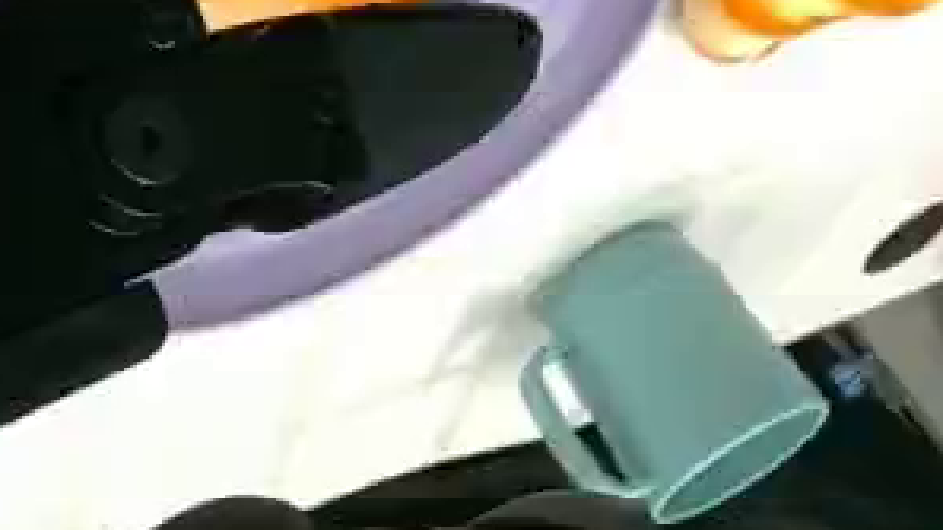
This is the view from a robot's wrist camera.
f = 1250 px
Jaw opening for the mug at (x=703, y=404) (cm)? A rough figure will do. 9
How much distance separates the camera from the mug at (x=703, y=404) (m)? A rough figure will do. 0.44
